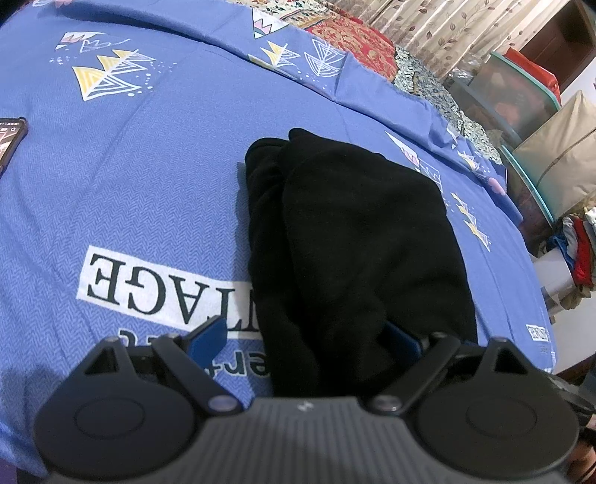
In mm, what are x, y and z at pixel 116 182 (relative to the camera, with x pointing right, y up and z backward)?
(-123, 48, -145)

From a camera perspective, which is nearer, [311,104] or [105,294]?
[105,294]

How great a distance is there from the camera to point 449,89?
108.1cm

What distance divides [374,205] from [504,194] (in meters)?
0.735

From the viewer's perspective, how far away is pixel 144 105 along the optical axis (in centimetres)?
19.1

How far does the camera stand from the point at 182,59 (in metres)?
0.268

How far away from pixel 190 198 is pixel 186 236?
0.103 ft

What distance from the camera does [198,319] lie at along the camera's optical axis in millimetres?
136

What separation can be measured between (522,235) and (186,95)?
3.196 ft

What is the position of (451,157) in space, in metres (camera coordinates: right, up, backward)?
(0.357, 0.243, -0.585)

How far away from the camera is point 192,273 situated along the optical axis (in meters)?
0.147

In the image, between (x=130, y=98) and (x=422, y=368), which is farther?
(x=130, y=98)

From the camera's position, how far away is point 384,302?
0.463 feet

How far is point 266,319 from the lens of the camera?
5.45 inches

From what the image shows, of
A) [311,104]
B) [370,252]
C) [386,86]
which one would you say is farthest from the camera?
[386,86]

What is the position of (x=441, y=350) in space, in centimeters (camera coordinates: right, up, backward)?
(4.5, -3.1, -8.1)

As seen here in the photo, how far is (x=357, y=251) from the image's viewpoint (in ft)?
0.483

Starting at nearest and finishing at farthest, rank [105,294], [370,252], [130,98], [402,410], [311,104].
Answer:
[402,410] → [105,294] → [370,252] → [130,98] → [311,104]

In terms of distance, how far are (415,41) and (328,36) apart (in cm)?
92.0

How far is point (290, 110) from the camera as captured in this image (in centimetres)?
32.7

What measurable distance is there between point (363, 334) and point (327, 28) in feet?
2.084

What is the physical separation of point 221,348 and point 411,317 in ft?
0.332

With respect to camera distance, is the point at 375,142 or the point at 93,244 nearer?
the point at 93,244
